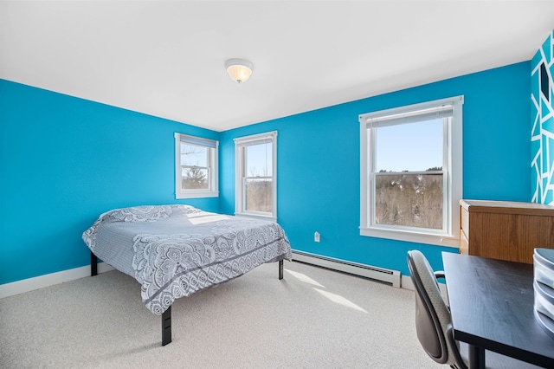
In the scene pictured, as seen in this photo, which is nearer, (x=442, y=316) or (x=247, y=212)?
(x=442, y=316)

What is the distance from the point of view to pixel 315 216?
3.50m

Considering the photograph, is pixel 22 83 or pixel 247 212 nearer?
pixel 22 83

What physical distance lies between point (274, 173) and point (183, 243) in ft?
7.50

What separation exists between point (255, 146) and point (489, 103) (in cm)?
326

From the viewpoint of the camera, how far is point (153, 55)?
2.03 m

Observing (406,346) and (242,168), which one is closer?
(406,346)

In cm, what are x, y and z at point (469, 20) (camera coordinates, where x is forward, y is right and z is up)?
(161, 136, 116)

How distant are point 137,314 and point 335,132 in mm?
3137

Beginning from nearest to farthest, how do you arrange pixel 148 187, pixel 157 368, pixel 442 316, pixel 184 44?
pixel 442 316 → pixel 157 368 → pixel 184 44 → pixel 148 187

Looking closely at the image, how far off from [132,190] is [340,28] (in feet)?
11.4

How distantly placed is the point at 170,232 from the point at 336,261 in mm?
2170

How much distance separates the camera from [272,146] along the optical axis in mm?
4023

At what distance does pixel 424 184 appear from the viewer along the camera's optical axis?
2.70 metres

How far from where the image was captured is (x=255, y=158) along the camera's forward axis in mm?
4355

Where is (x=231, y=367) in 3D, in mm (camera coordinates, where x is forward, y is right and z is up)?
(1521, -303, -1219)

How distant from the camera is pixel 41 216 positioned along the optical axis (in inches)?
106

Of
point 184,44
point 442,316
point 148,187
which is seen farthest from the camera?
point 148,187

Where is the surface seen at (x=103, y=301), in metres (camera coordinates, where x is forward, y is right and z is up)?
(2.35, -1.79, -1.21)

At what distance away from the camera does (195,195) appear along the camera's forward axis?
4363mm

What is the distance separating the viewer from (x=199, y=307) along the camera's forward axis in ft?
7.49

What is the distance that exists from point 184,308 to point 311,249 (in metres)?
1.95

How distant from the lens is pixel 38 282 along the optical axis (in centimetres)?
266
